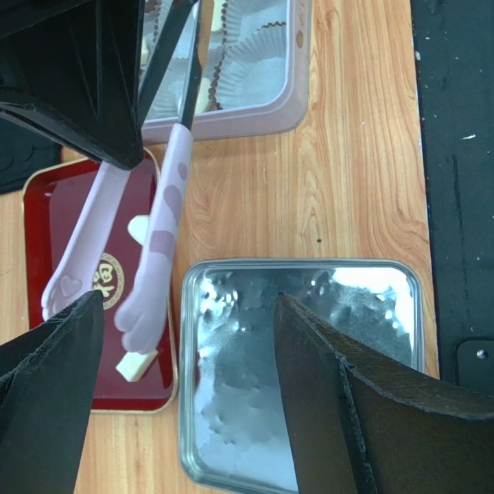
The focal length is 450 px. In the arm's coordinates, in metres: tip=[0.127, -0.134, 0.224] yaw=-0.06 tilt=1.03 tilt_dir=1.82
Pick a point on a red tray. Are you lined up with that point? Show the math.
Red tray: pixel (58, 186)
Spot straight below the gripper: (320, 297)
Offset right in the picture ≈ -0.266 m
Offset up in the picture ≈ 0.111 m
Picture right, in the arm's axes = (cos(yaw), sin(yaw)) = (cos(-0.06), sin(-0.06)) = (0.998, -0.060)
Picture up, in the arm's axes = (-sin(yaw), cos(yaw)) = (0.060, 0.998)
Move = offset right × picture right + offset up × picture up = -0.266 × (0.998, -0.060) + 0.111 × (0.060, 0.998) = (-0.259, 0.127) m
Target = tip + move = (0.127, -0.134) + (-0.259, 0.127) = (-0.132, -0.007) m
Distance to move = √((-0.259)² + 0.127²) = 0.288 m
Lined up (within 0.02 m)? 0.288 ≥ 0.02, so no
